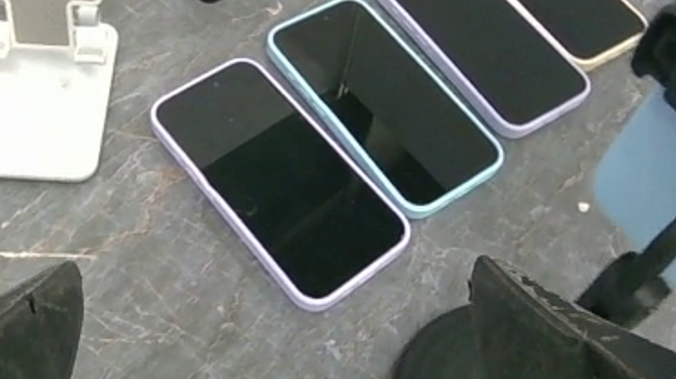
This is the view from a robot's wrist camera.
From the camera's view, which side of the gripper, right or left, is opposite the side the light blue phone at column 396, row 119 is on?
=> left
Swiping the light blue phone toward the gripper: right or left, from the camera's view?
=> left
